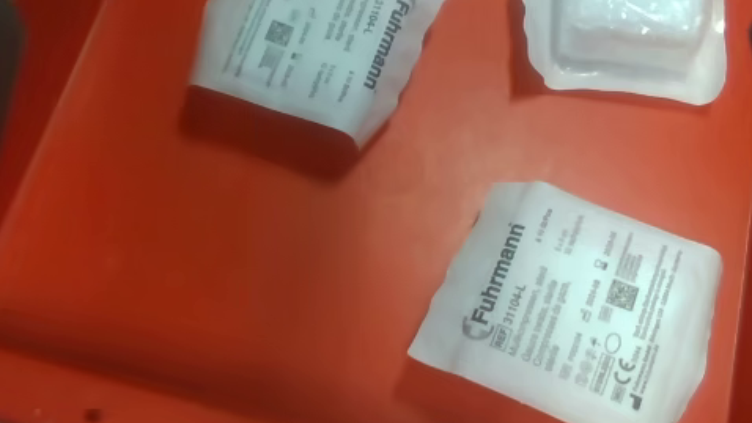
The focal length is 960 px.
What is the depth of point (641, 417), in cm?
29.1
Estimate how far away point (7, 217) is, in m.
0.341
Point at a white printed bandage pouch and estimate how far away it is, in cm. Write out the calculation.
Pixel: (573, 308)
Opposite edges: (457, 257), (705, 365)
Span in the image = sqrt((705 - 457)^2 + (365 - 257)^2) = 270 px
Real span: about 8.3 cm
Depth = focal length * real span / span in the image = 960 * 8.3 / 270 = 29.5 cm
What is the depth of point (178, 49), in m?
0.370
